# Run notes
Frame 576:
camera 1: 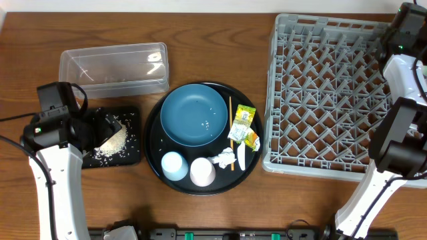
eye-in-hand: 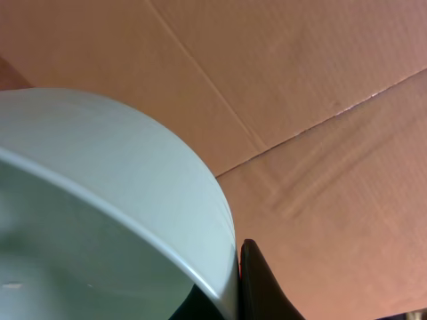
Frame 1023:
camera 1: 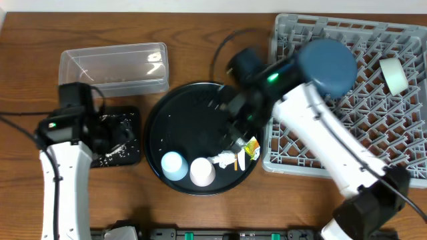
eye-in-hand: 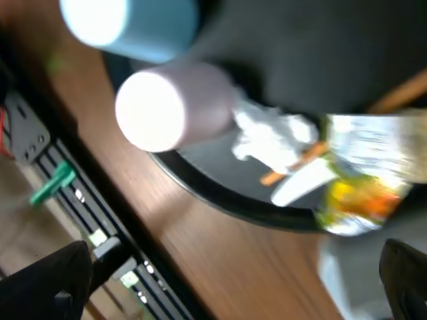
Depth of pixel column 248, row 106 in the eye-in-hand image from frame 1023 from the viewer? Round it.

10 inches

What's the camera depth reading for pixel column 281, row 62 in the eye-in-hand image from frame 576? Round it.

10 inches

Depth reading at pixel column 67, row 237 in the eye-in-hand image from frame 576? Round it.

5 inches

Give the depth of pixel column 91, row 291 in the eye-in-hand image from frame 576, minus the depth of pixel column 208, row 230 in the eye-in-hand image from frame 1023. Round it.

-7 inches

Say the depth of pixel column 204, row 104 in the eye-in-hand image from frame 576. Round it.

12 inches

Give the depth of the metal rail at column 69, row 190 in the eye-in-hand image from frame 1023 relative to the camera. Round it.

14 inches

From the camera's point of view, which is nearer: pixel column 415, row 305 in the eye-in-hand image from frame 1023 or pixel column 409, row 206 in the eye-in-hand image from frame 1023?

Pixel column 415, row 305 in the eye-in-hand image from frame 1023

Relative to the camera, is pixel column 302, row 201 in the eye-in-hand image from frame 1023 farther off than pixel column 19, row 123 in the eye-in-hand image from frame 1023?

No

